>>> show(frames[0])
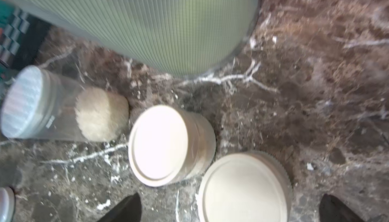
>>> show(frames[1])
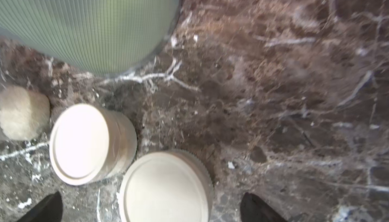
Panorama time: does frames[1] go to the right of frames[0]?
yes

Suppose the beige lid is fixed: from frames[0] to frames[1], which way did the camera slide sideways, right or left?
right

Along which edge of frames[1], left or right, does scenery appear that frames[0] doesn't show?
right

